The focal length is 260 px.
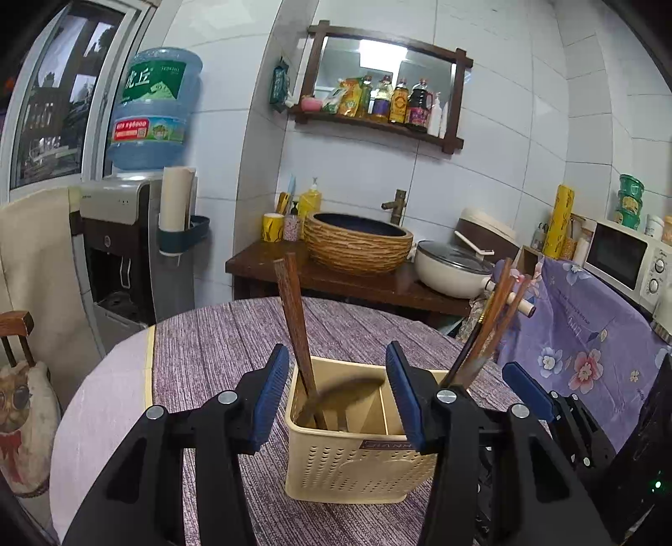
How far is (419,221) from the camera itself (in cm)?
109.5

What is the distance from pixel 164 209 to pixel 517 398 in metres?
0.892

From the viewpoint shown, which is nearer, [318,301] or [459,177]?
[318,301]

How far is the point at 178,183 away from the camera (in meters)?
0.510

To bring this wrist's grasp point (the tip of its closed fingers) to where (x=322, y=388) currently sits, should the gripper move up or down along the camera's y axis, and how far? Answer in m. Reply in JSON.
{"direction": "down", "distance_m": 0.053}

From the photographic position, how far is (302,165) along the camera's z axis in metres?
1.040

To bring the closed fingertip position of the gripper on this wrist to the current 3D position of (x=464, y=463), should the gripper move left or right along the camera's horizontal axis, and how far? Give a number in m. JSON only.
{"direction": "right", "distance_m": 0.033}

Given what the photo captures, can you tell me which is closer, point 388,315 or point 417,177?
point 388,315

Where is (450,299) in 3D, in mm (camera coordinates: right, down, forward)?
(359, 55, 761)

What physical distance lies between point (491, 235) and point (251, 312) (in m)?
0.866

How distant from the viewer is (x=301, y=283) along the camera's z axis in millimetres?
741

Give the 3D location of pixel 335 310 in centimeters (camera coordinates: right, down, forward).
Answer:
(-0.2, 6.4, 57.7)

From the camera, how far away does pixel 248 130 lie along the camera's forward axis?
0.662 m

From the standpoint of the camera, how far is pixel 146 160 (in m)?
0.512

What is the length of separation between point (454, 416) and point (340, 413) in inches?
6.65

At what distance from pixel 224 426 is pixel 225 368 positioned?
328 mm

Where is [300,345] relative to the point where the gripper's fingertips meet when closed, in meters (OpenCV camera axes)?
(-0.024, 0.008, 0.038)

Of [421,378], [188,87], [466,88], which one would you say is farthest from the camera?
[466,88]

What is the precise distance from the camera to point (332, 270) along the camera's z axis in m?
0.809

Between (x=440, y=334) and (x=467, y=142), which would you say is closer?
(x=440, y=334)

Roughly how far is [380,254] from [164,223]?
61.0 centimetres

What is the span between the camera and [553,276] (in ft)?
2.709

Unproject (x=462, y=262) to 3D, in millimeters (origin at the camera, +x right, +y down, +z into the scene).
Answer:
(386, -60, 724)

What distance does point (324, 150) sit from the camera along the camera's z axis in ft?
3.313

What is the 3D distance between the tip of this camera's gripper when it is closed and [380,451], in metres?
0.083

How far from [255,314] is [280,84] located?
755 millimetres

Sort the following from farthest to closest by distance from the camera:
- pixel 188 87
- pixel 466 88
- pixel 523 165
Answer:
pixel 523 165 → pixel 466 88 → pixel 188 87
